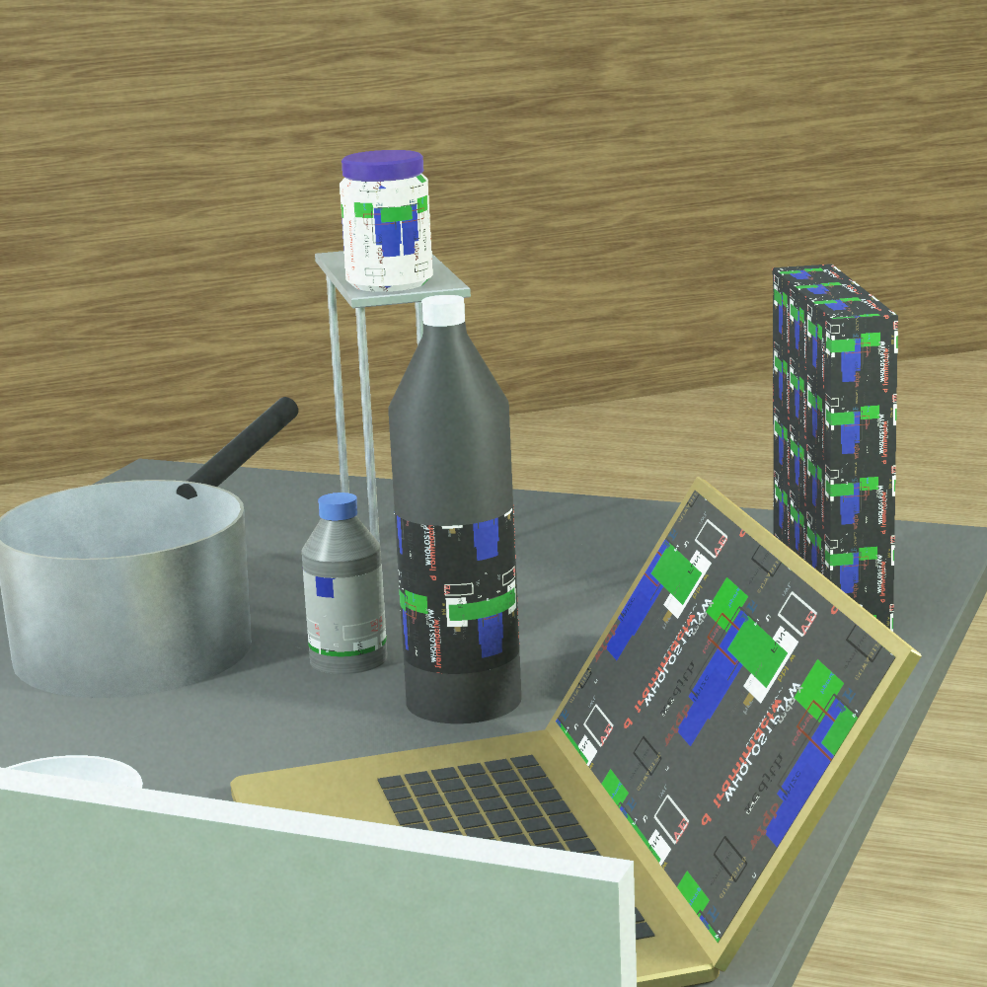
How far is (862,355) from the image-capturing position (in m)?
1.603

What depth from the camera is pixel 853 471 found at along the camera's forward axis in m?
1.630

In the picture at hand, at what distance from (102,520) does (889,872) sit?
1486 mm

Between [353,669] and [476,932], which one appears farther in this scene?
[353,669]

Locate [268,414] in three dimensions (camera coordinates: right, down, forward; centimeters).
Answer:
(-20.0, -7.1, 188.6)

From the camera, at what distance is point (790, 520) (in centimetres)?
177.9

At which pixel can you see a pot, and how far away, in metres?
[134, 597], 1.618 metres

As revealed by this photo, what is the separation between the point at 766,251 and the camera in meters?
5.260

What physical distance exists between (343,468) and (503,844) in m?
0.959

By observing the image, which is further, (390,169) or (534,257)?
(534,257)

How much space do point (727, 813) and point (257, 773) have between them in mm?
370

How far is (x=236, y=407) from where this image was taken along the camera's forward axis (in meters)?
4.918

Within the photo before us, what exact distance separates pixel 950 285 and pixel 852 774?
4.178 meters

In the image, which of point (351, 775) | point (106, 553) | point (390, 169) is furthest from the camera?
point (106, 553)

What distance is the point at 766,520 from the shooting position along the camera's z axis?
197.6cm

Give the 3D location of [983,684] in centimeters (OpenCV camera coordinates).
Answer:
(80.6, 31.4, 348.1)

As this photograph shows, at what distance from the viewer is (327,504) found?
1642mm

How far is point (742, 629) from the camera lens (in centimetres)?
134.5

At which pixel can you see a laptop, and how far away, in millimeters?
[664,740], 1366 millimeters
